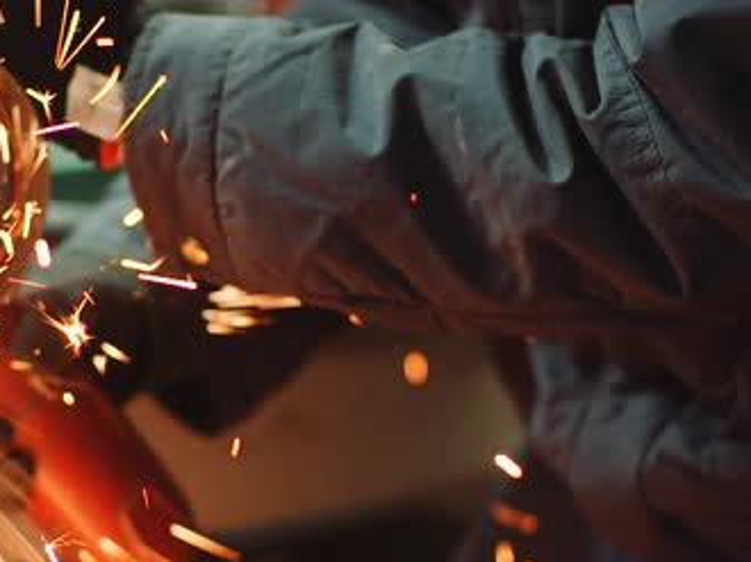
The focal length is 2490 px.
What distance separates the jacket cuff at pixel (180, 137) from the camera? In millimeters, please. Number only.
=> 1121
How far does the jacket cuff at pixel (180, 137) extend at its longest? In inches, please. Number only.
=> 4.5
